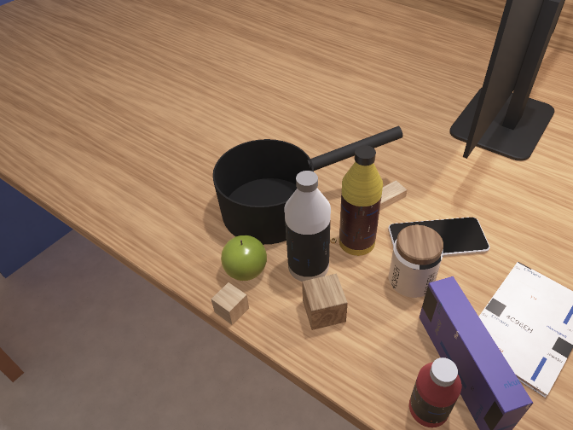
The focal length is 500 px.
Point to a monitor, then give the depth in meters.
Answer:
[507,76], 0.856 meters

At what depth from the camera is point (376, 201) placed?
749 millimetres

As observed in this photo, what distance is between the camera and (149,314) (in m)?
1.824

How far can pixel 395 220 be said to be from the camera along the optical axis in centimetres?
88.3

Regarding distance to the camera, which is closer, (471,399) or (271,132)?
(471,399)

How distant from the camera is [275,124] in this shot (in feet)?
3.565

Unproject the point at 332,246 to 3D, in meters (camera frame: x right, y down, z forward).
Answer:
(0.079, 0.054, 0.849)

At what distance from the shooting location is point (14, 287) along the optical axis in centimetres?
193.6

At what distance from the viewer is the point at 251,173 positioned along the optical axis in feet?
3.114

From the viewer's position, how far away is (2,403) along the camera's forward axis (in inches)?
64.10

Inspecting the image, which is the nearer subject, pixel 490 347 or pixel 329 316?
pixel 490 347

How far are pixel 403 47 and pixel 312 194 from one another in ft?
2.556

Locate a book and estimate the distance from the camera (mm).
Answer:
[535,325], 718 mm

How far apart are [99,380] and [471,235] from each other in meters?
1.337

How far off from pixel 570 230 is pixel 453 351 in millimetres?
369

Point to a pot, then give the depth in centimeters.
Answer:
(271,182), 95.9 centimeters

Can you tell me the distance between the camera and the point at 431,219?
34.68 inches

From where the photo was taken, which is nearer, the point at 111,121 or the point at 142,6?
the point at 111,121

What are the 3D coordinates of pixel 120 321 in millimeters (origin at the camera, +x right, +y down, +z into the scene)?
(-588, 378, 1811)

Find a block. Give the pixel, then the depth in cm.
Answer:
[392,194], 90.2 cm

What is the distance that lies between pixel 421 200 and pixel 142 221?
508 mm
